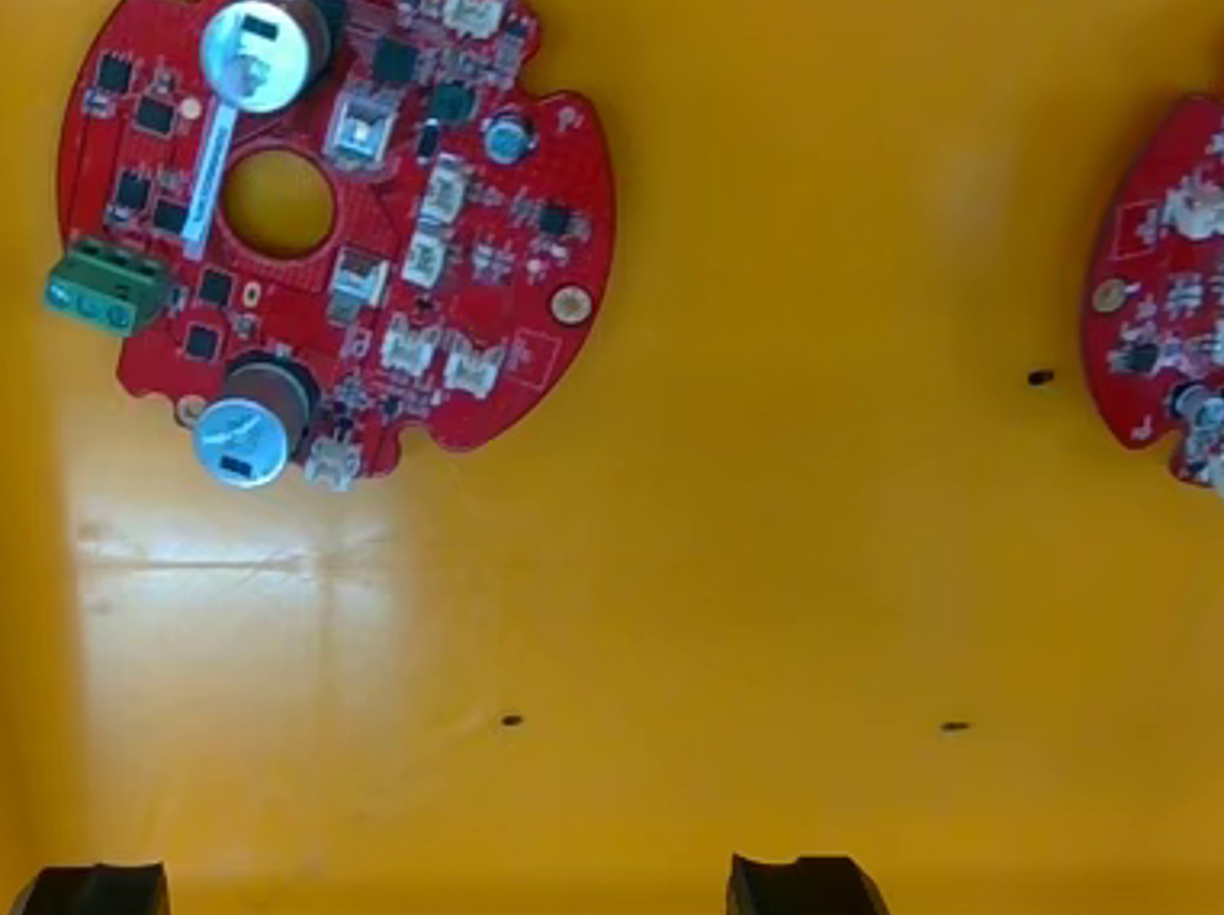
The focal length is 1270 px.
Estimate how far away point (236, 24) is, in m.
0.179
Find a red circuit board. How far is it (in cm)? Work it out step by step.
Location: (502, 290)
Endpoints: (69, 110), (601, 293)
Apparent span = √((601 − 69)² + (293 − 110)²) = 563 px
True span ≈ 9.1 cm
Distance = focal length × true span / apparent span = 1270 × 9.1 / 563 = 20.5 cm
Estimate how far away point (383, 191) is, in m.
0.202
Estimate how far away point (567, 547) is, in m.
0.247
